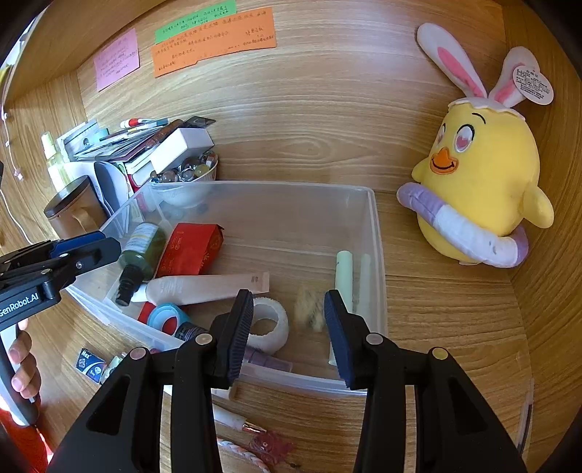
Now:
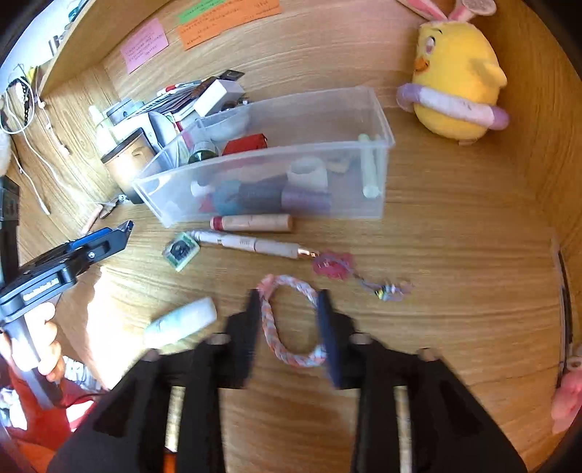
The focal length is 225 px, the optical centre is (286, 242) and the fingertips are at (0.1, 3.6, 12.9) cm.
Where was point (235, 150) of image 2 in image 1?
[184, 241]
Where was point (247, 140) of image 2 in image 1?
[199, 228]
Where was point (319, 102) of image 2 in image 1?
[301, 195]
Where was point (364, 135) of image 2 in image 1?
[347, 253]
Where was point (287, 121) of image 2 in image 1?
[255, 205]
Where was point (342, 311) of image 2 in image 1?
out of view
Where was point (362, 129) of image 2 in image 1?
[346, 237]
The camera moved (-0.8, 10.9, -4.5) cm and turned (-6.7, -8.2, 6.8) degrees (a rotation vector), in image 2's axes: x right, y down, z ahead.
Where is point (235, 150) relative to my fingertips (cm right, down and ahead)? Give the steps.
Same point in image 1: (184, 241)
Lens distortion: too large to triangulate
Depth by eye ≈ 27.9 cm
Right of the camera ≈ -6.8 cm
Down from the camera ≈ -12.3 cm
From the fingertips = (right, down, depth) - fingertips = (-6.8, -12.3, 27.9) - (0.1, 3.6, 12.9) = (-6.9, -15.9, 15.0) cm
Between the fingers? no
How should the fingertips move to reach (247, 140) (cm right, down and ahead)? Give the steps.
Same point in image 1: (199, 228)
Lens distortion: too large to triangulate
Depth by eye ≈ 28.3 cm
Right of the camera ≈ -5.4 cm
Down from the camera ≈ -13.9 cm
From the fingertips = (right, down, depth) - fingertips = (-5.4, -13.9, 28.3) - (0.1, 3.6, 12.9) = (-5.5, -17.5, 15.4) cm
Between the fingers? no
